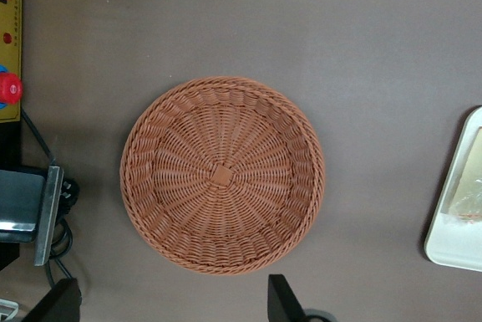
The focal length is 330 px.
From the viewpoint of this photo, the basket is 500 mm away.
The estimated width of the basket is 293 mm.
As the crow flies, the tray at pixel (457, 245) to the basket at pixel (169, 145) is 503 mm.
